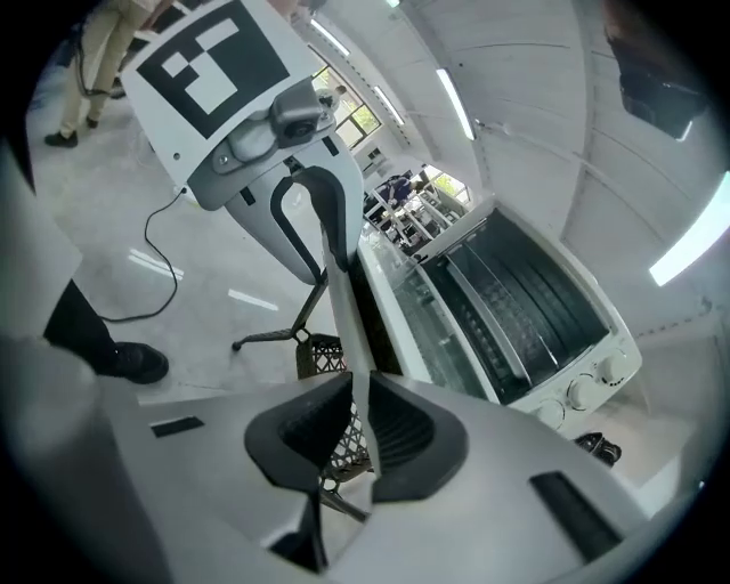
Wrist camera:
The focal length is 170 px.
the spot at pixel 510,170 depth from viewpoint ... 6.9 feet
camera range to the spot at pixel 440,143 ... 10.9 feet
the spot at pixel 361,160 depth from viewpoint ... 16.4 feet
